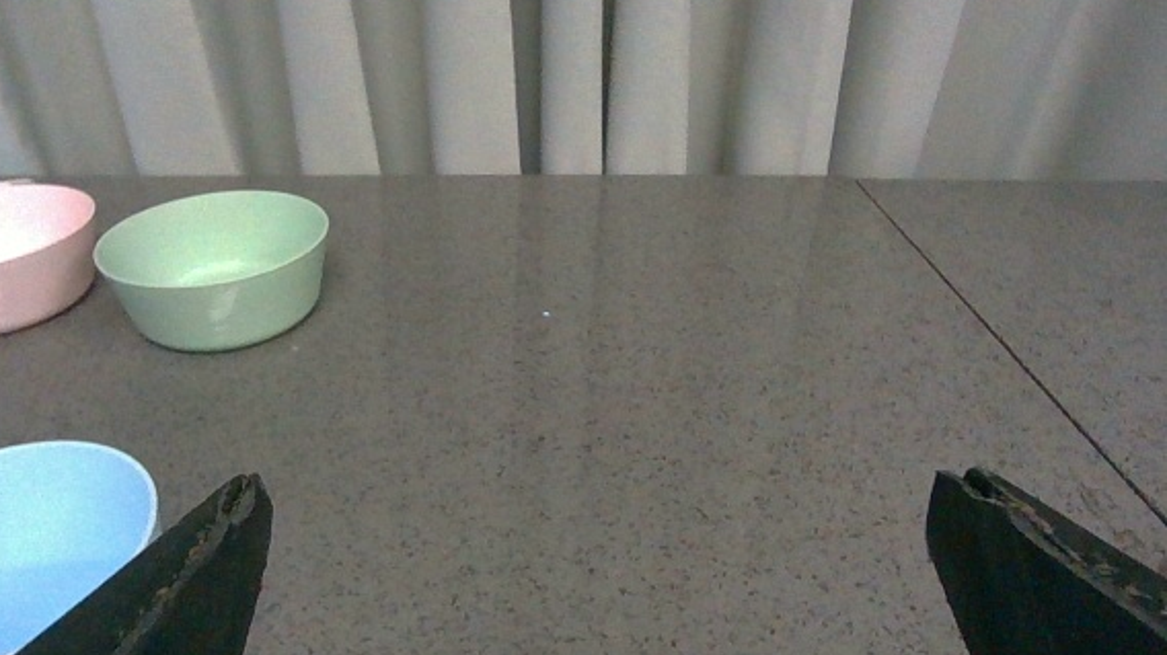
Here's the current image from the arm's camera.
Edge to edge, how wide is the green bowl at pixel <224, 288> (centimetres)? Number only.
10.8
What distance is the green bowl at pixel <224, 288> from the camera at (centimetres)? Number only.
38.5
